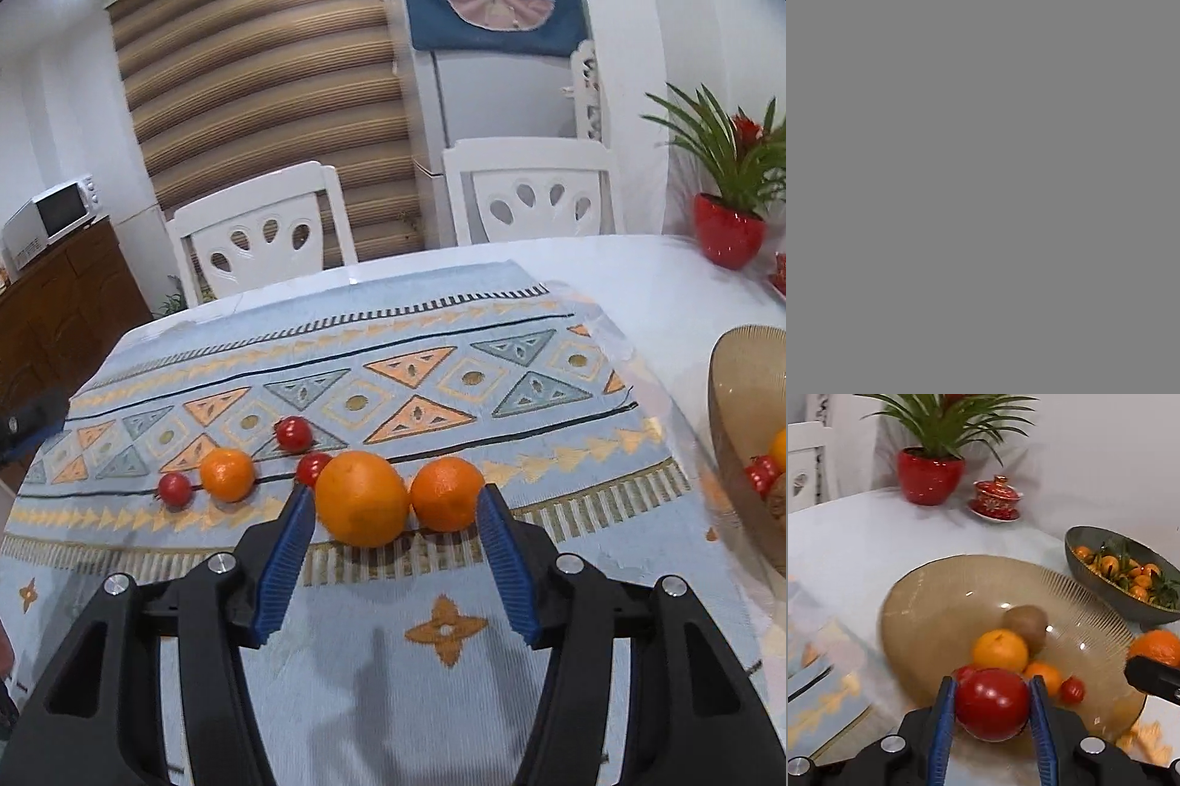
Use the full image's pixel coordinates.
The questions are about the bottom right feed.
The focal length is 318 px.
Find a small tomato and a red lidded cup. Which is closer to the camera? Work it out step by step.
Small tomato: at (1071, 690), depth ≈ 30.8 cm
Red lidded cup: at (996, 500), depth ≈ 63.0 cm
Depths: 30.8 < 63.0
Answer: small tomato
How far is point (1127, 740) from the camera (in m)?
0.296
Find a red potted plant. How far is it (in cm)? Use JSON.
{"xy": [934, 469], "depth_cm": 60.3}
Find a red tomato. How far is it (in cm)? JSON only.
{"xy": [992, 704], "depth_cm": 10.9}
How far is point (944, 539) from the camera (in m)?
0.567
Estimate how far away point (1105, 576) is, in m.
0.500
